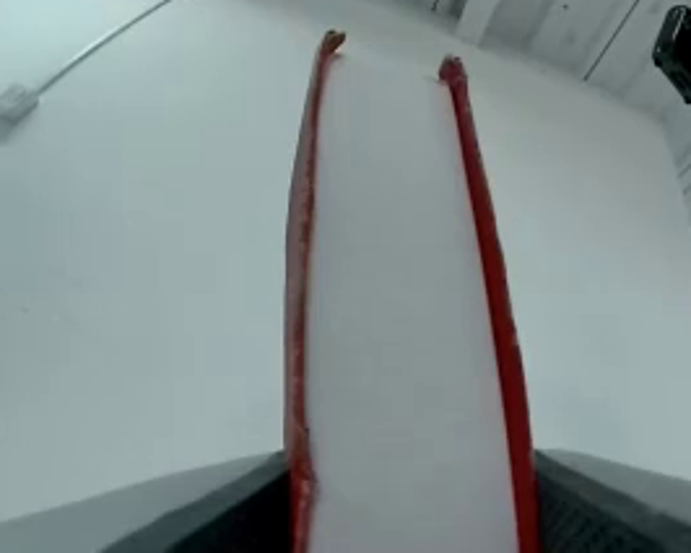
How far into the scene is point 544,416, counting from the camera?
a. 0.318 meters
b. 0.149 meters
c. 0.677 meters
c
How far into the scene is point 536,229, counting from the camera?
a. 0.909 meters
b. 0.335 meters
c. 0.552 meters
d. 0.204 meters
a
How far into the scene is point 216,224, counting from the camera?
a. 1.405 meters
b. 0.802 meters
b
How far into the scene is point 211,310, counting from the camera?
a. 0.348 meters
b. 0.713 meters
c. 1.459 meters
b
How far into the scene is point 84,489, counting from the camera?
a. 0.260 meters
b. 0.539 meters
b
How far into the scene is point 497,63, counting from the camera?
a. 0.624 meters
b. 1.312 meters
b
